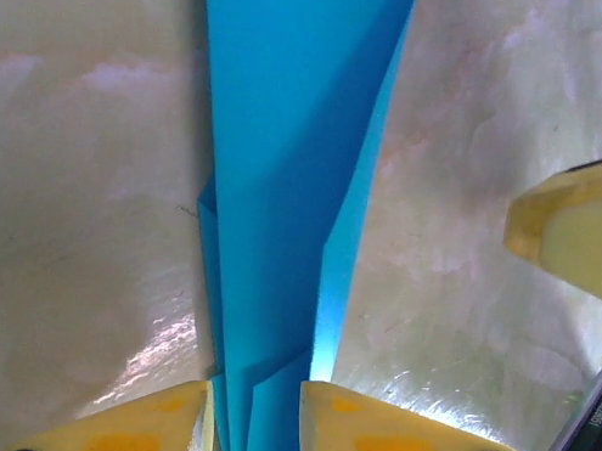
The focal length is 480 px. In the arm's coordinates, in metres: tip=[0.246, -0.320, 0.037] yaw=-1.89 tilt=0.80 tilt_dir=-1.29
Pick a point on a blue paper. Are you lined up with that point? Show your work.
Blue paper: pixel (305, 24)
Going straight down, the gripper lands at: (190, 343)
Offset right in the image ≈ 0.032 m
Offset up in the image ≈ 0.078 m
Image right, in the arm's axes = (cos(yaw), sin(yaw)) = (cos(-1.89), sin(-1.89)) = (-0.314, -0.949)
Image up, in the arm's axes = (-sin(yaw), cos(yaw)) = (0.949, -0.314)
Move = offset right · image right + offset up · image up = 0.032 · (-0.314, -0.949) + 0.078 · (0.949, -0.314) = (0.064, -0.055) m
Goal = tip + move = (0.246, -0.320) + (0.064, -0.055) = (0.310, -0.375) m
Distance to move = √(0.064² + (-0.055)²) = 0.084 m
Lined up (within 0.02 m)? 0.084 ≥ 0.02, so no
